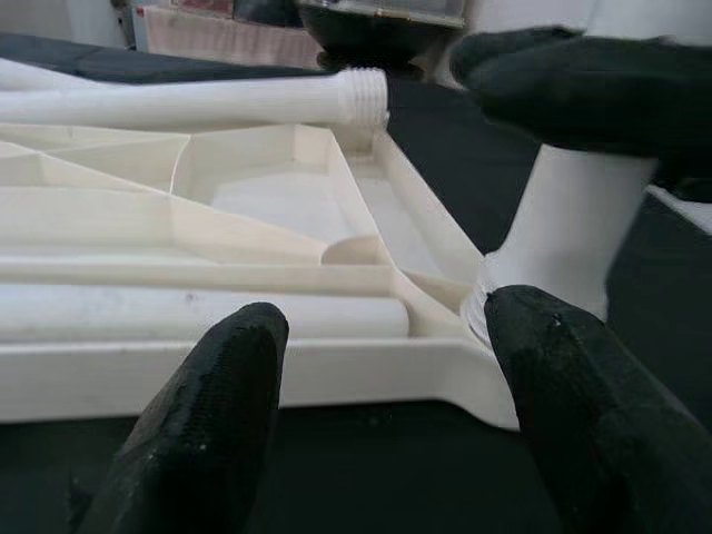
what depth is the point at (586, 194) at
Report lengths in cm.
Answer:
14.4 centimeters.
Quick one: depth of the point at (347, 324) in cm?
Answer:
19.1 centimeters.
Tell me if the point at (591, 289) is farther away than the point at (532, 318). Reply YES or NO.
Answer:
YES.
Looking at this photo, would you say the point at (48, 485) is nearer to the camera than the point at (696, 235)? Reply YES or NO.
Answer:
YES.
